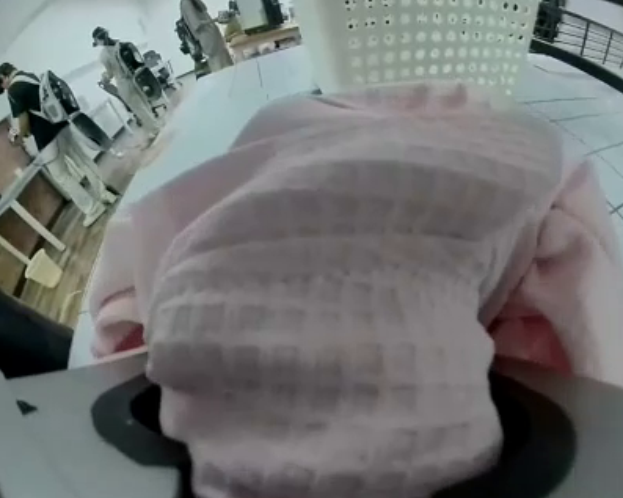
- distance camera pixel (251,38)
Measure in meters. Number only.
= 1.43
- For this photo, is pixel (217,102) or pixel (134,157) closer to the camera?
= pixel (217,102)
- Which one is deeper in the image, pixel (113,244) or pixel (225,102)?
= pixel (225,102)
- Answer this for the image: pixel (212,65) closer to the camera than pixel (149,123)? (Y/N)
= Y
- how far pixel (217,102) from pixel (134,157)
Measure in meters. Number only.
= 2.96
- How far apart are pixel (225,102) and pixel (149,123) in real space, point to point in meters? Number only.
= 3.00
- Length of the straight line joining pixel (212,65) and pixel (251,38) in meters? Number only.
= 0.67
